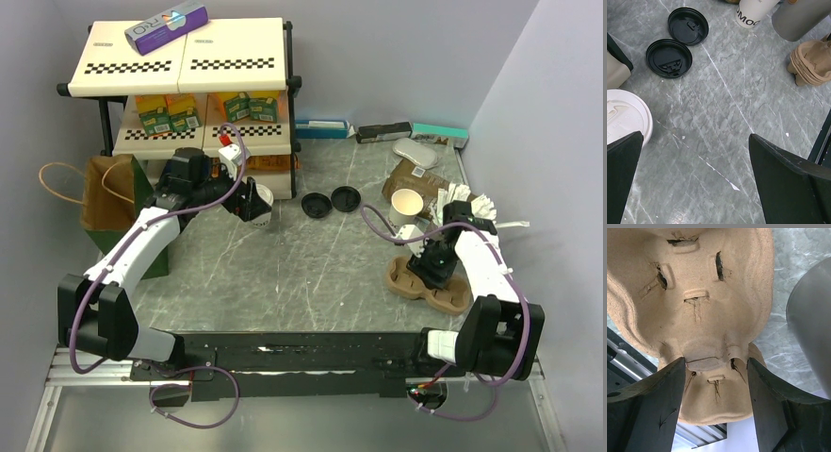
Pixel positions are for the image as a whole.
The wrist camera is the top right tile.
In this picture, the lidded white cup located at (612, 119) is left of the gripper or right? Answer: Left.
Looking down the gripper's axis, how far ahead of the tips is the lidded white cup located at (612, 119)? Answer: 5.6 cm.
